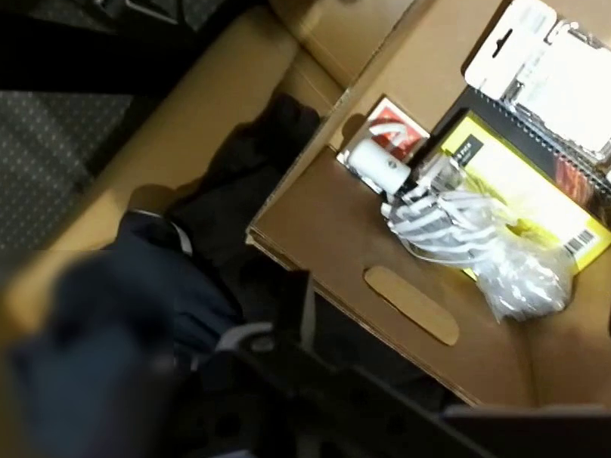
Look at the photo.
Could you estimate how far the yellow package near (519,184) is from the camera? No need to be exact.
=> Close to 56 cm.
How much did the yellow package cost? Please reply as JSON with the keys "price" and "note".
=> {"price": null, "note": "The photo doesn't show what it cost, so I can't tell."}
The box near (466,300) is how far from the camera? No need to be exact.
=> 56 cm from the camera.
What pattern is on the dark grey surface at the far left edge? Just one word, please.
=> Dotted
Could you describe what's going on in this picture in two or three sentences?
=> An open brown cardboard box holds an assortment of small items, including a yellow package, a clear plastic bag with white contents and a small white cylindrical object. Beside it, dark fabric lies on a tan surface. Part of a black mechanical device and a blurry dark blue shape fill the lower left of the view.
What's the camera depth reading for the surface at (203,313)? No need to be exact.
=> That's 57 cm.
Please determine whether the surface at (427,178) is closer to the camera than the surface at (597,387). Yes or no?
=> No
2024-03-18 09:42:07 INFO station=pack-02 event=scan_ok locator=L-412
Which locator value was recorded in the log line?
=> The log line records the locator as L-412.
